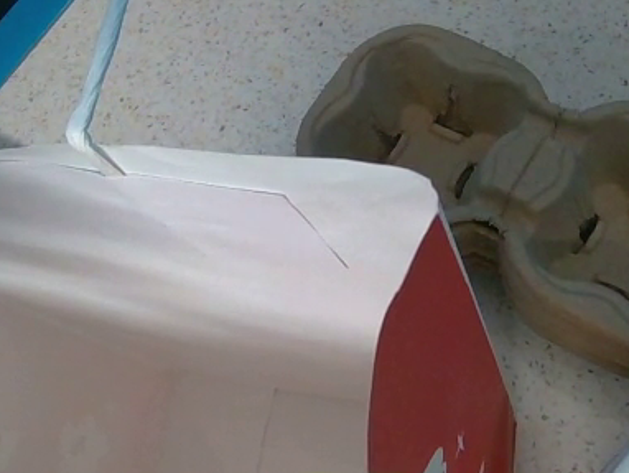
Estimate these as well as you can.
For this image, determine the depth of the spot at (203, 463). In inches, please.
approx. 14.1 in
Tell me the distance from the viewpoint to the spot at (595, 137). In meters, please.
approx. 0.280 m
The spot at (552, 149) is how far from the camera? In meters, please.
approx. 0.277 m
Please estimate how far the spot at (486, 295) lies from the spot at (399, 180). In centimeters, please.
approx. 27.2 cm
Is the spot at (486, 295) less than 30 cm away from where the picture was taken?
no
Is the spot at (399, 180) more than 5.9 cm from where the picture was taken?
yes
